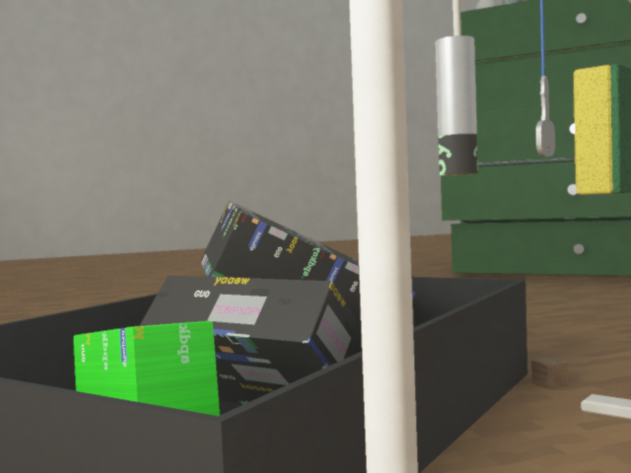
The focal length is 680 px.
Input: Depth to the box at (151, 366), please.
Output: 475 millimetres
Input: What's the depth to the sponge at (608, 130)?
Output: 547 millimetres
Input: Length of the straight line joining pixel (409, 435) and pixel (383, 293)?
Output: 60 millimetres
